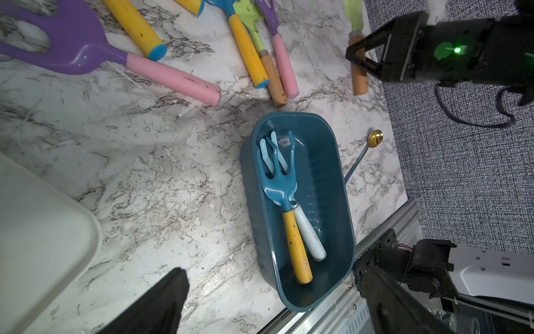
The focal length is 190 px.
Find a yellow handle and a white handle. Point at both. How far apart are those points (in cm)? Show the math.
Yellow handle: at (297, 252), depth ≈ 26.8 cm
White handle: at (310, 238), depth ≈ 30.3 cm
Offset across the image ≈ 2.6 cm
Depth offset = 30.3 − 26.8 = 3.5 cm
Straight-line distance = √(offset across the image² + depth offset²) = √(2.6² + 3.5²) = 4.4 cm
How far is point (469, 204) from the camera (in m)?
0.536
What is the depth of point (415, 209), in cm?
61.7
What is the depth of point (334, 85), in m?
0.438
